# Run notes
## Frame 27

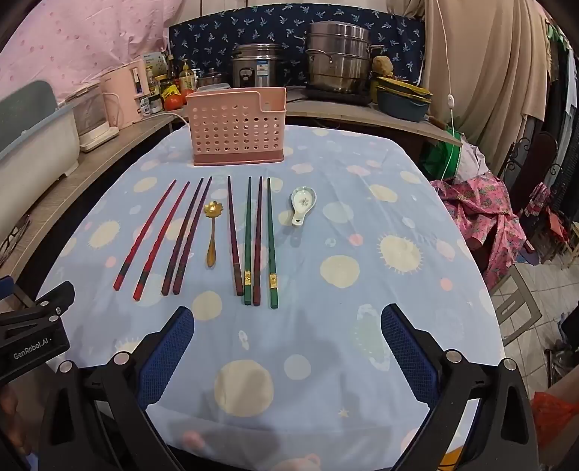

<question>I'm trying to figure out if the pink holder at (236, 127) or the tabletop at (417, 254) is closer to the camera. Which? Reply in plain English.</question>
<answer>The closer one is the tabletop.</answer>
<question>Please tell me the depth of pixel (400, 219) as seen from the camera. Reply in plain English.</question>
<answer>Close to 336 mm.</answer>
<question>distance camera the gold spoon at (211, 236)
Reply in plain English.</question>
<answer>Depth: 298 mm.</answer>
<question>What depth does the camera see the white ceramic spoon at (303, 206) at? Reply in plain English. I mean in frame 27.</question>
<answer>It's about 346 mm away.</answer>
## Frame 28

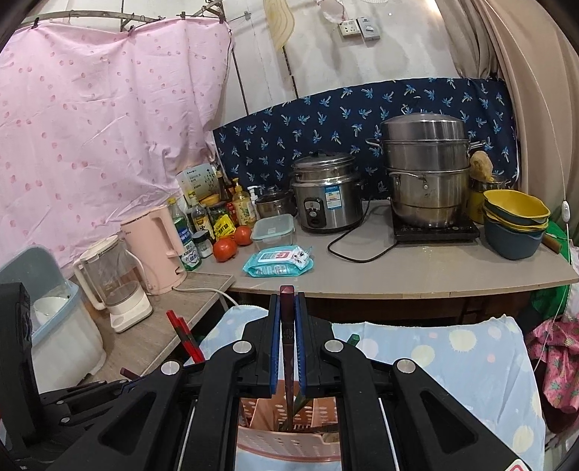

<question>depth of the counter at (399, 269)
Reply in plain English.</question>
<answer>It's about 542 mm away.</answer>
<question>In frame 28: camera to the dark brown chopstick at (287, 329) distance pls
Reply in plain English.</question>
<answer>Maybe 115 mm.</answer>
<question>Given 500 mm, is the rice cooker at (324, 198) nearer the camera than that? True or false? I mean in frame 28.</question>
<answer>False.</answer>
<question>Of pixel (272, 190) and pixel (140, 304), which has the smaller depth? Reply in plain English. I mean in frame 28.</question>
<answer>Pixel (140, 304) sits closer.</answer>
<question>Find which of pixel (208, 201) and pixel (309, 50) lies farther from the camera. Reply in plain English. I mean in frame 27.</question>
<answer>Pixel (309, 50), I'd say.</answer>
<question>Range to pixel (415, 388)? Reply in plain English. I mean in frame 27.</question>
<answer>It's 66 mm away.</answer>
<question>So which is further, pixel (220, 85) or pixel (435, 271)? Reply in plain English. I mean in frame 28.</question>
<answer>Pixel (220, 85), it's more distant.</answer>
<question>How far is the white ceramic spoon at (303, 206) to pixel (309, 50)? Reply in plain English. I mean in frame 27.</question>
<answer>Just about 820 mm.</answer>
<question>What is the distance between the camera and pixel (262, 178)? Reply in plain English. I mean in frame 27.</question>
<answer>Depth: 400 mm.</answer>
